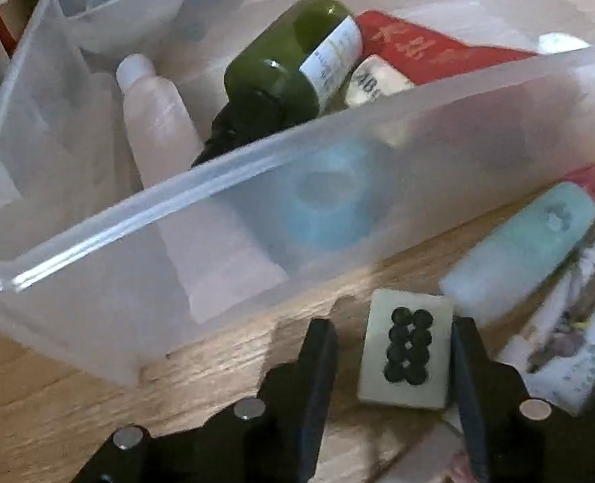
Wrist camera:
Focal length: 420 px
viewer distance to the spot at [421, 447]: 103 millimeters
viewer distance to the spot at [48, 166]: 116 millimeters
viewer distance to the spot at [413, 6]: 223 millimeters
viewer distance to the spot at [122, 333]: 107 millimeters
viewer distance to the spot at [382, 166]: 92 millimeters
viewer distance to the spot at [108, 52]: 188 millimeters
